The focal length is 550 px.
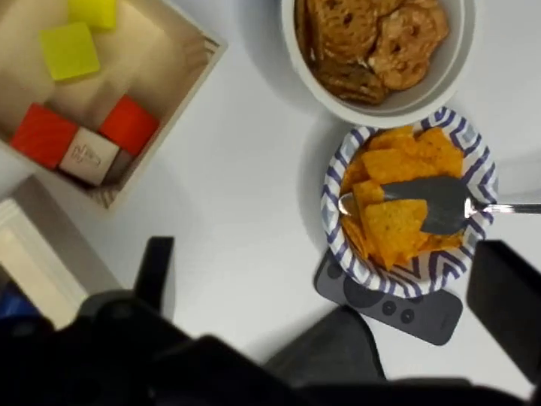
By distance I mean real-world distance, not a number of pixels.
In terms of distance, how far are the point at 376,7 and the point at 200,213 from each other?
195 millimetres

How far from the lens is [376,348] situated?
1.570 feet

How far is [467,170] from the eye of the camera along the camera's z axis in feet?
1.490

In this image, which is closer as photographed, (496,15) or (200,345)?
(200,345)

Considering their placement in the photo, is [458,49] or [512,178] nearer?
[458,49]

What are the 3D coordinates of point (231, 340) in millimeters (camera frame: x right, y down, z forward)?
(-31, 109, 436)

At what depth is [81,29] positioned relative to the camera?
31.6 cm

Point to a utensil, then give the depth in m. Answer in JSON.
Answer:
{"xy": [445, 206], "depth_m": 0.453}

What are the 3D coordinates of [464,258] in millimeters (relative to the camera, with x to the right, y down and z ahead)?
(153, 44, 458)

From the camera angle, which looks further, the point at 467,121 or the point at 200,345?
the point at 467,121

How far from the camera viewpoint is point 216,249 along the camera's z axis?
42.3 cm

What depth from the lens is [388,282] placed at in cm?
43.3

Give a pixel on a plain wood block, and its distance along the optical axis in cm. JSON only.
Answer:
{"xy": [89, 156], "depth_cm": 35.3}

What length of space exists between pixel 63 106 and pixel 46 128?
0.060 m

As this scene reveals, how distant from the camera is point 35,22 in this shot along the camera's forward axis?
1.173 ft

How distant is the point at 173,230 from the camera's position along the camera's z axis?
0.410 metres

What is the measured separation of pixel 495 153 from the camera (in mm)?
494

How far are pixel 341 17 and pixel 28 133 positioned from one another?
0.750 feet

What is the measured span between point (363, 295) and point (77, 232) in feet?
0.763
